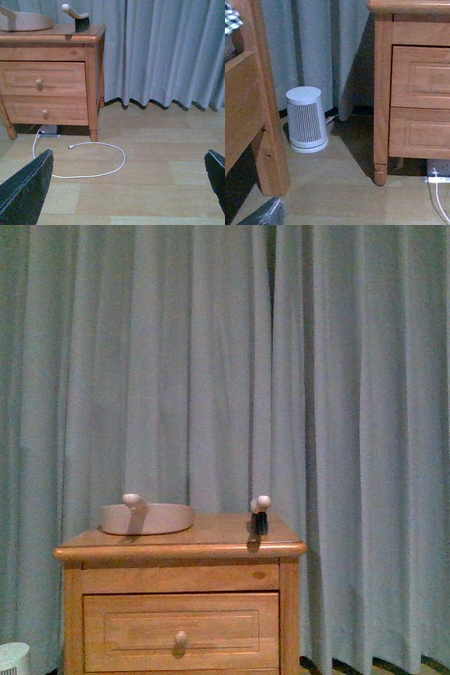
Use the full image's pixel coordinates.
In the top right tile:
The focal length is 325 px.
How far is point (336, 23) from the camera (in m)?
1.038
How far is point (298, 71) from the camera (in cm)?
118.9
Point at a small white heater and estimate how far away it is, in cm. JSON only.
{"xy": [305, 118], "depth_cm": 101.9}
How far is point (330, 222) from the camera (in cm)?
80.6
